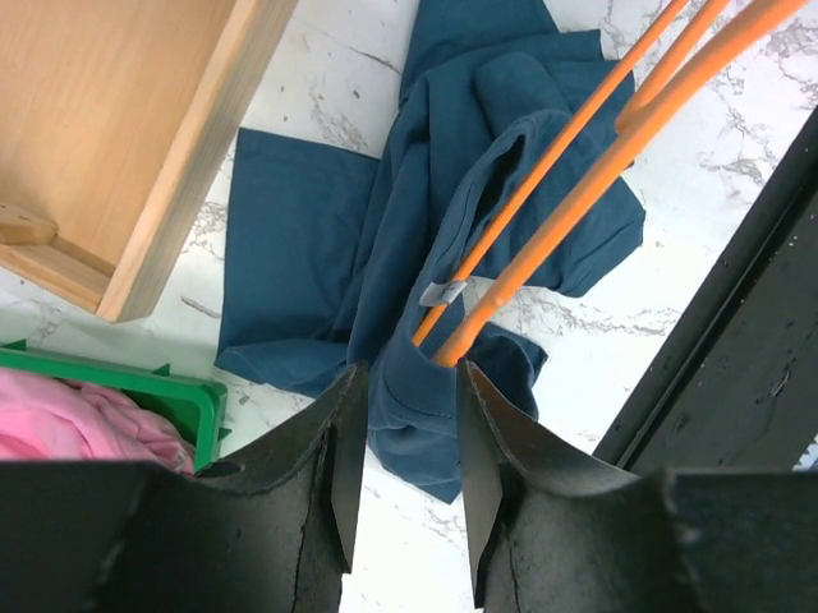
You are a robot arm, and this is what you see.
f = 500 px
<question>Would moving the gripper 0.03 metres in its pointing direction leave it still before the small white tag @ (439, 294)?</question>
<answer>yep</answer>
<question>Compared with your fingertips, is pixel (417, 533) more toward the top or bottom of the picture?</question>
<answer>bottom</answer>
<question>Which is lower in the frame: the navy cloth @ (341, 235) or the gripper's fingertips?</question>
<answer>the gripper's fingertips</answer>
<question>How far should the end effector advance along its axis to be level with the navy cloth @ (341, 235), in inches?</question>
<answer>8.7 inches</answer>
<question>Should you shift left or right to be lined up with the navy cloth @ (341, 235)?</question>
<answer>left</answer>
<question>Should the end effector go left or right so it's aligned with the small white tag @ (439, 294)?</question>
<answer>right</answer>
